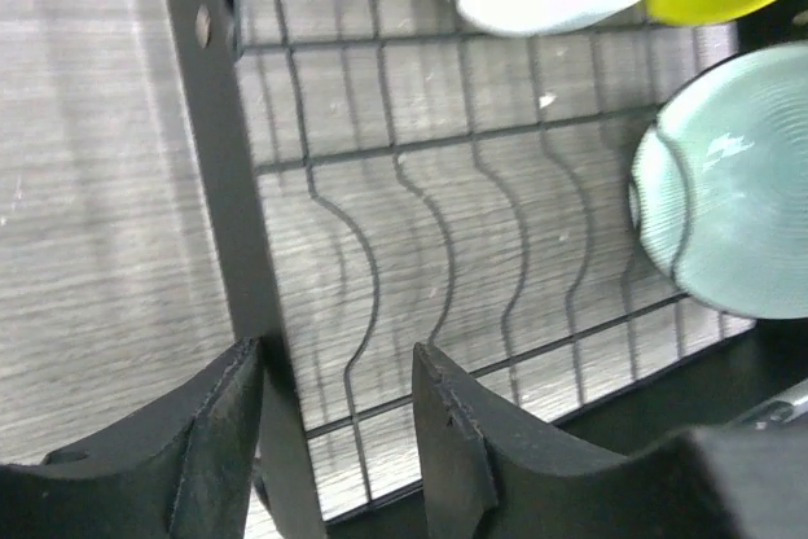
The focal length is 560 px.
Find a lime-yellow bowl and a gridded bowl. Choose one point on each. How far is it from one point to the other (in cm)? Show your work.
Lime-yellow bowl: pixel (683, 3), depth ≈ 24.6 cm
Gridded bowl: pixel (763, 171), depth ≈ 25.3 cm
Gap in the image plane ≈ 8.4 cm
Depth gap = 25.3 - 24.6 = 0.7 cm
Straight-line distance = √(gap in the image plane² + depth gap²) = √(8.4² + 0.7²) = 8.4 cm
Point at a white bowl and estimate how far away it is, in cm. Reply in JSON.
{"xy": [518, 5], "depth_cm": 21.1}
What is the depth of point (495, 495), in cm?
6.8
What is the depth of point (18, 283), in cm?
17.0
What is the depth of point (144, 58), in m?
0.18
